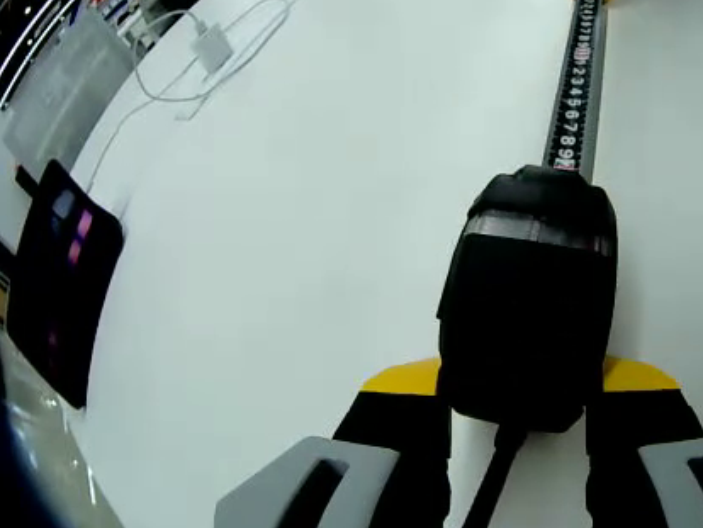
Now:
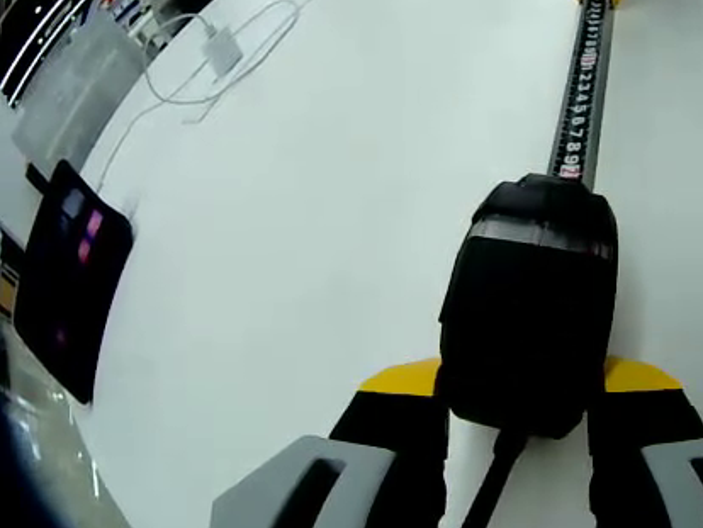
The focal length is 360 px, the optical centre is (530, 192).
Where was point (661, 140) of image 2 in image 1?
[653, 134]
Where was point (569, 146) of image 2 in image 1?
[563, 140]
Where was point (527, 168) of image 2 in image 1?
[522, 161]
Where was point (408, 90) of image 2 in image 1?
[399, 86]
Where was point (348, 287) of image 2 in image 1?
[342, 284]
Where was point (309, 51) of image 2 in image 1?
[300, 48]
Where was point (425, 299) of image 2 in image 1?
[420, 295]
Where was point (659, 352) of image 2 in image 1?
[657, 351]
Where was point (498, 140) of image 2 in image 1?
[491, 134]
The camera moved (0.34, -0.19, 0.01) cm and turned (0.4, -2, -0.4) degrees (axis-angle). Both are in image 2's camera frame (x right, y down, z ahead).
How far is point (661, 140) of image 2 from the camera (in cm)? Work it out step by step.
Same point in image 1: (653, 134)
Lens distortion: too large to triangulate
Estimated depth ≈ 21.5 cm
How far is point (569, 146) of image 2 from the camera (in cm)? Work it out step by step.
Same point in image 1: (563, 140)
Lens distortion: small
Without the rotation = (563, 140) rotated by (-0.4, 2, 0.4) degrees = (576, 143)
Shift in x = 576 − 569 = 7 px, too small to triangulate
Estimated depth ≈ 20.3 cm
